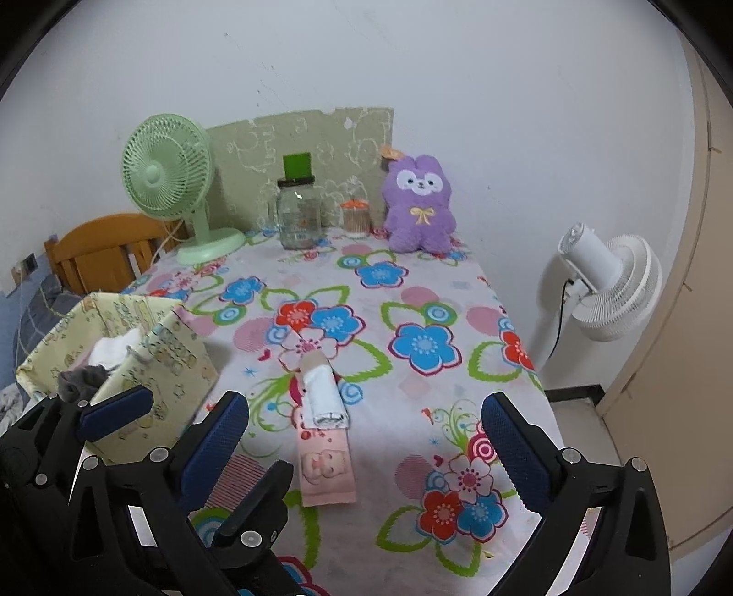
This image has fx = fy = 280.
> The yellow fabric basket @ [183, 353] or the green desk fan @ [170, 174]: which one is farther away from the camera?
The green desk fan.
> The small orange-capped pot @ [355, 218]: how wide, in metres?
I'd say 0.058 metres.
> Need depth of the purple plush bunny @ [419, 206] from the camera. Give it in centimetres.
48.6 centimetres.
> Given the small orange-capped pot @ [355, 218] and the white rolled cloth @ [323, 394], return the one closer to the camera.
That's the white rolled cloth.
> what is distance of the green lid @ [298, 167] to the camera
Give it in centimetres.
I'd say 45.0 centimetres.
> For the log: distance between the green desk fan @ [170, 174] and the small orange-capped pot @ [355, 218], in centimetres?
About 37.7 centimetres, straight-line.
